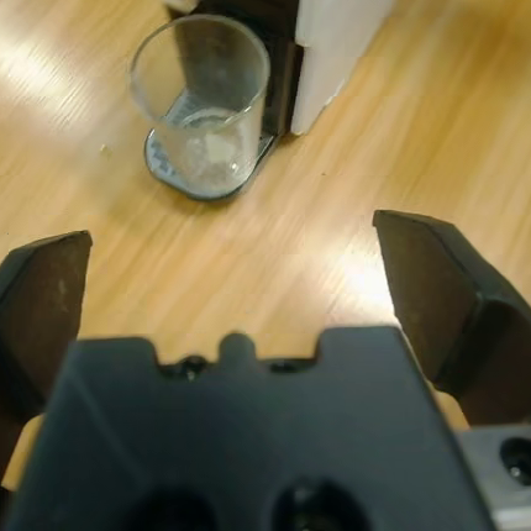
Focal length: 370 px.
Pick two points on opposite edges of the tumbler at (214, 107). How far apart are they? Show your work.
True size ≈ 10.2 cm
Edge pixels: (176, 21), (246, 177)
Size in the image = √((246 − 176)² + (177 − 21)²) = 171 px
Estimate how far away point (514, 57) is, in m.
0.319
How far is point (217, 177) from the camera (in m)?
0.244
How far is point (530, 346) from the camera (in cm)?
6.7
